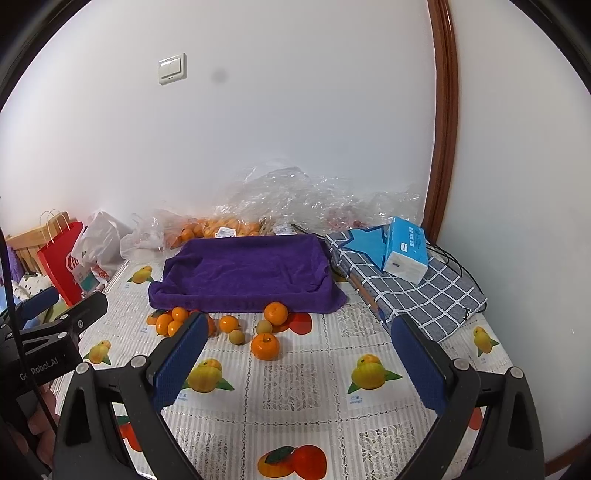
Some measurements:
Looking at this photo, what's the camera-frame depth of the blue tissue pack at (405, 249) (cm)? 42.1 centimetres.
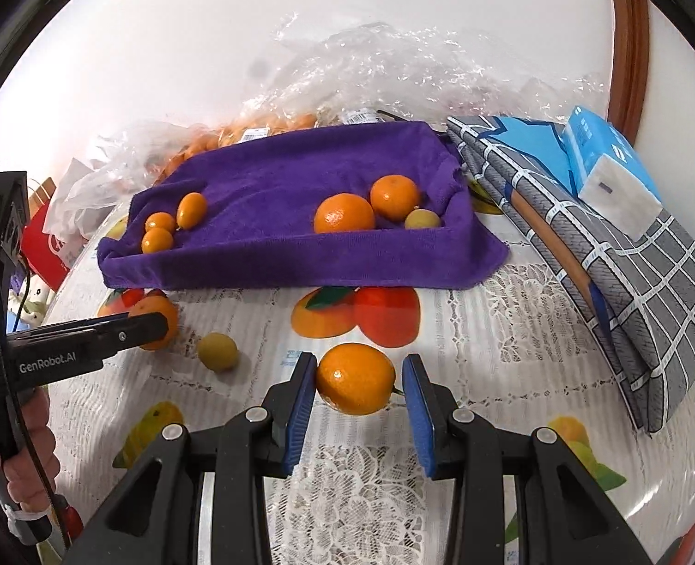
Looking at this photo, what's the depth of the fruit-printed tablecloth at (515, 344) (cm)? 14.7 centimetres.
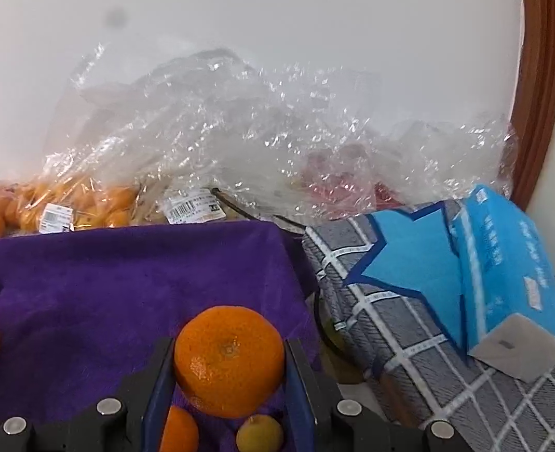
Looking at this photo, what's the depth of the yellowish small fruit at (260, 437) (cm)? 14.4 centimetres.
